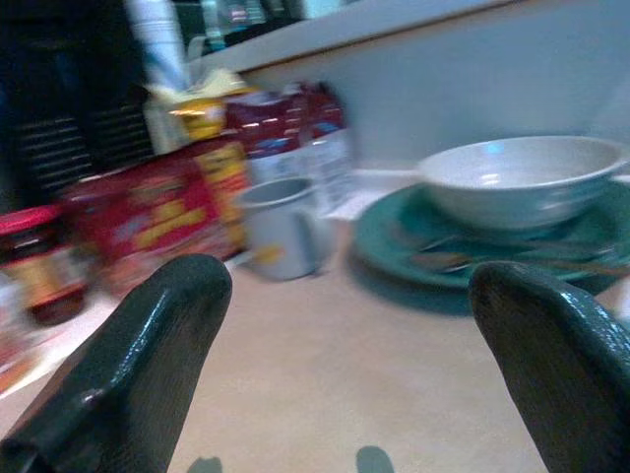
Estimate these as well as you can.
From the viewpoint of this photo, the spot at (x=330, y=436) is 0.212 metres away.
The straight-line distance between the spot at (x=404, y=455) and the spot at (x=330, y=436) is 0.040 metres.
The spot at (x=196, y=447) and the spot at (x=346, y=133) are 0.430 metres apart.
